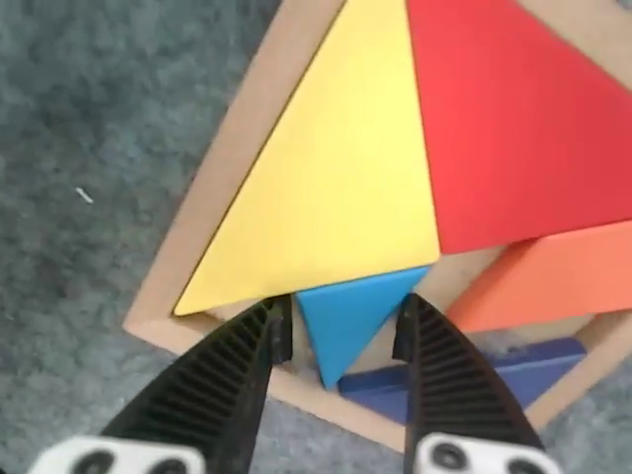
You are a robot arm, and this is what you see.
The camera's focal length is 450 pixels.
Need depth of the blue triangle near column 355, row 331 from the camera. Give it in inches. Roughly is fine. 5 in
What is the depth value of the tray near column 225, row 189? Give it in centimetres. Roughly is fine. 11 cm
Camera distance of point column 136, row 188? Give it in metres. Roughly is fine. 0.11 m
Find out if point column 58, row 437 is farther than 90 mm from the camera yes
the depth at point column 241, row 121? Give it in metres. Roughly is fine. 0.10 m
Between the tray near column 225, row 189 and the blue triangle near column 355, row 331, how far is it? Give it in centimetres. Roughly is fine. 5 cm
